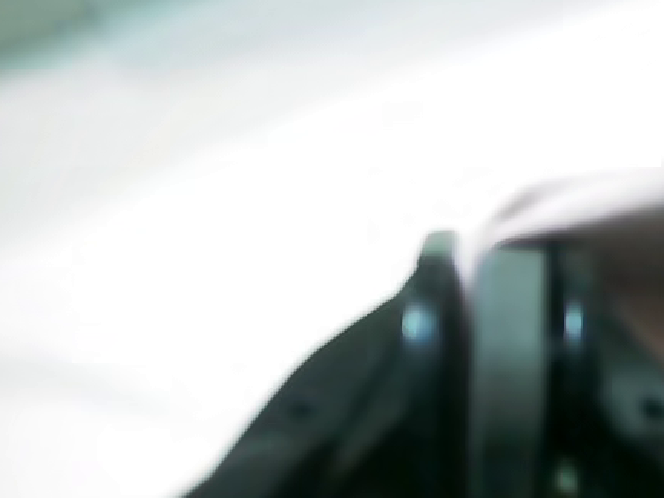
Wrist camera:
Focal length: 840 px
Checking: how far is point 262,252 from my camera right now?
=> 45.0 cm.
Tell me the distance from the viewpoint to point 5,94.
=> 56.8 cm.
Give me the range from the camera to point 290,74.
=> 50.9 cm.
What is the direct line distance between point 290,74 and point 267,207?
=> 9.2 cm.
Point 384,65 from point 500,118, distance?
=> 8.2 cm.
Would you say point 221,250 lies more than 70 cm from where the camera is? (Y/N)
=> N.
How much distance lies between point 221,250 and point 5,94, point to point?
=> 20.1 cm.
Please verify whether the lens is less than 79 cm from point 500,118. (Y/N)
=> Y.
